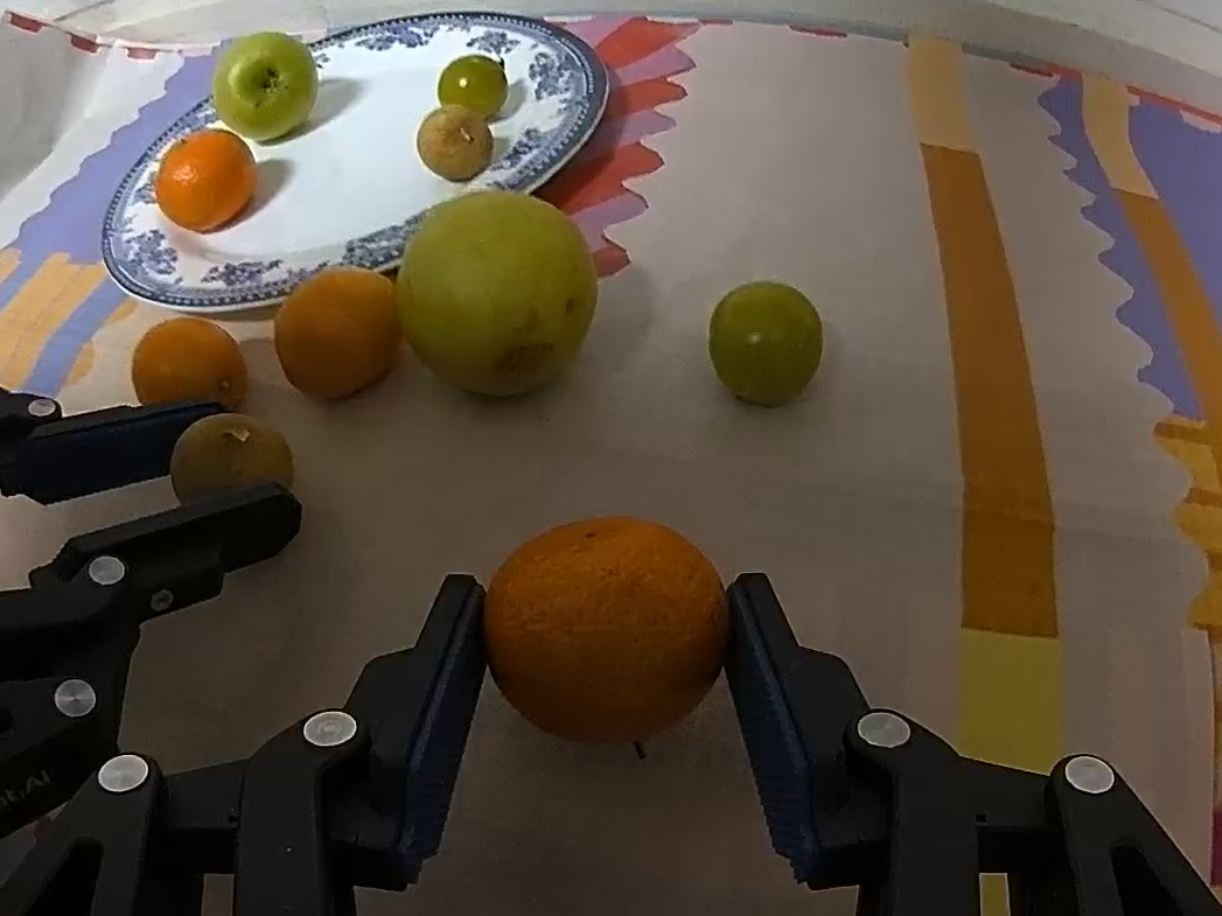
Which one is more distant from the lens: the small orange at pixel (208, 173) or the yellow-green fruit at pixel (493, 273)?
The small orange.
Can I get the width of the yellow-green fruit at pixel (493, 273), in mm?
47 mm.
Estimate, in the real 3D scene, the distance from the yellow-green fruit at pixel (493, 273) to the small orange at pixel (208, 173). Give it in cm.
15.3 cm.
